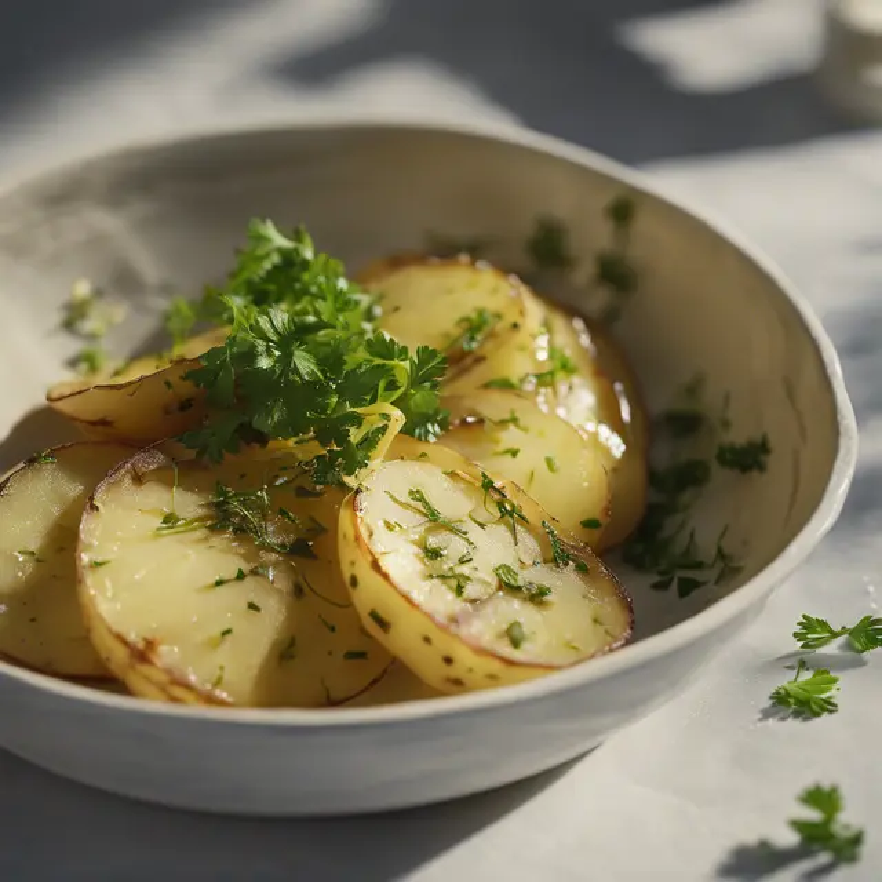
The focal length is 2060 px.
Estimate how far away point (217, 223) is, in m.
0.497
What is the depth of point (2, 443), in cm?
44.7
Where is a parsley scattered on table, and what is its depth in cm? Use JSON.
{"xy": [827, 826], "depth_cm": 37.8}
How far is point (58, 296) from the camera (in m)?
0.484
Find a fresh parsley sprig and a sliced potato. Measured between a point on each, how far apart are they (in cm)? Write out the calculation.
Fresh parsley sprig: at (305, 359), depth ≈ 39.3 cm
Sliced potato: at (222, 585), depth ≈ 36.6 cm
Offset across the image ≈ 4.3 cm
Depth offset = 39.3 - 36.6 = 2.7 cm
Distance = sqrt(offset across the image^2 + depth offset^2) = sqrt(4.3^2 + 2.7^2) = 5.1 cm
